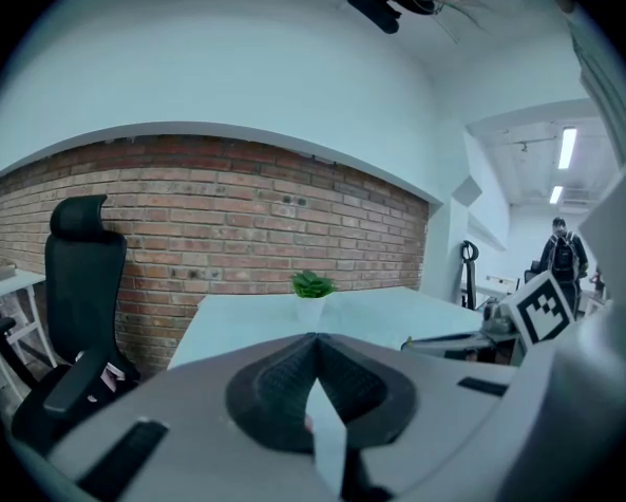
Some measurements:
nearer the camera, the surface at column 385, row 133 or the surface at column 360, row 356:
the surface at column 360, row 356
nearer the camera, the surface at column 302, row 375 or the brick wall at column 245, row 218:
the surface at column 302, row 375
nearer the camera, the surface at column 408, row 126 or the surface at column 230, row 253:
the surface at column 230, row 253
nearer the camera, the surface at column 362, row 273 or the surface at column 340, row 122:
the surface at column 340, row 122
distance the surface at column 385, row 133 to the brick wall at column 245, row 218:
33 inches
